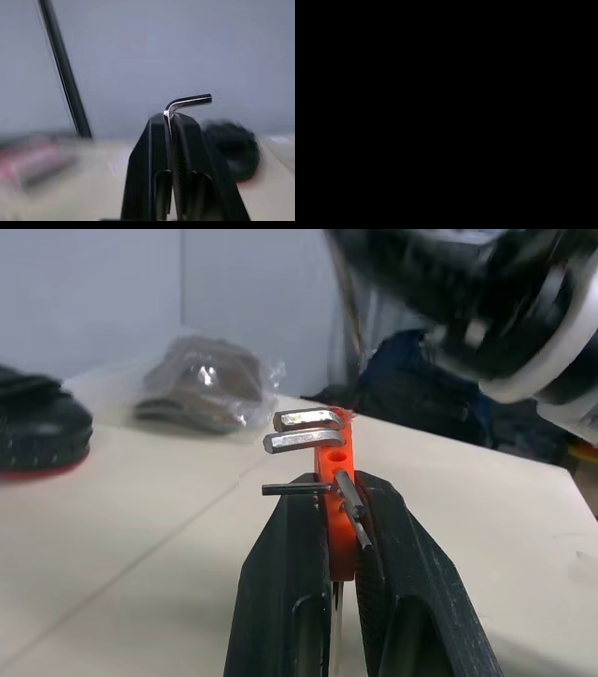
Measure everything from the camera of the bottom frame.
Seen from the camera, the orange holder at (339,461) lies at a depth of 0.088 meters.
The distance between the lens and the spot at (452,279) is 0.124 meters.
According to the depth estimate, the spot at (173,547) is 0.292 meters from the camera.
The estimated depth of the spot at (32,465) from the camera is 0.335 meters.
